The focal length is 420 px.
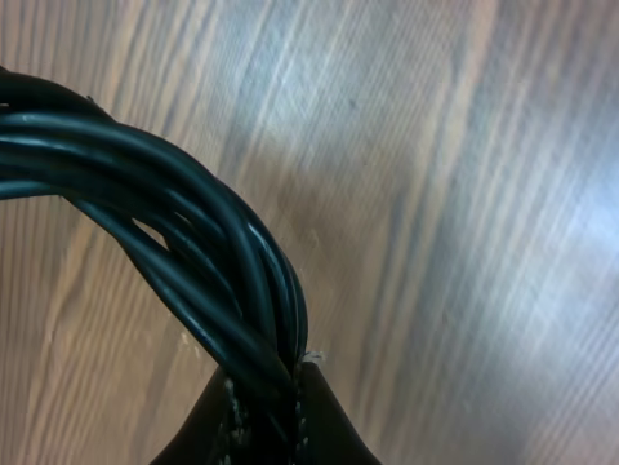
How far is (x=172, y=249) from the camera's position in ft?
0.28

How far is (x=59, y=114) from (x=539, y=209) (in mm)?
208

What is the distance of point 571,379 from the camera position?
227 mm

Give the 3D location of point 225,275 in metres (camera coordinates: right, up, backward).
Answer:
(-0.018, -0.009, -0.089)

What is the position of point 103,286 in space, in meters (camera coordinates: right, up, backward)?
(-0.120, -0.031, -0.236)

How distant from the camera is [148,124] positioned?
215 millimetres

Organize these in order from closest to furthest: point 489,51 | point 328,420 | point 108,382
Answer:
1. point 328,420
2. point 489,51
3. point 108,382

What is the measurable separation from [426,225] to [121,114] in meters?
0.17

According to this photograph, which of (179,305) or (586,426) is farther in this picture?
(586,426)

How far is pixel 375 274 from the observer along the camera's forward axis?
0.22 meters

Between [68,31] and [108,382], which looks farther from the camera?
[108,382]

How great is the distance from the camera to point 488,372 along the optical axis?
0.754ft

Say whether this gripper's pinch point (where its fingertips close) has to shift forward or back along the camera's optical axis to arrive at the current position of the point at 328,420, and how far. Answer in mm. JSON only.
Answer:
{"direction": "back", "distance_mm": 29}

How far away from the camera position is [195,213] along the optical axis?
0.282 ft

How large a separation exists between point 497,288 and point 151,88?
205mm

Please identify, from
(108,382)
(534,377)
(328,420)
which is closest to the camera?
(328,420)

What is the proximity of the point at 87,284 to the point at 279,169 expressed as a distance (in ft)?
0.44

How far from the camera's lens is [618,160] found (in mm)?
204

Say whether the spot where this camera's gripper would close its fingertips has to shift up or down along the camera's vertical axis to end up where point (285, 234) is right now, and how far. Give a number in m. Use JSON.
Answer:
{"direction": "up", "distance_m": 0.033}

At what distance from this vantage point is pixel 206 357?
0.24 meters

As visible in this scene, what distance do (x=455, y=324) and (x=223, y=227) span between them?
0.573ft

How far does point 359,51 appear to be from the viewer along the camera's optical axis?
0.20 metres

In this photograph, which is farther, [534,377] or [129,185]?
[534,377]

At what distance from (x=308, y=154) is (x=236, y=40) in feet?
0.22

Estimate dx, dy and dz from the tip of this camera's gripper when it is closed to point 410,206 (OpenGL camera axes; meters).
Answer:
(0.058, 0.047, -0.120)

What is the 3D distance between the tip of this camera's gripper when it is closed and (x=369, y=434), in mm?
175

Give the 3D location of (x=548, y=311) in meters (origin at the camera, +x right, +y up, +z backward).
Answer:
(0.121, -0.040, -0.221)
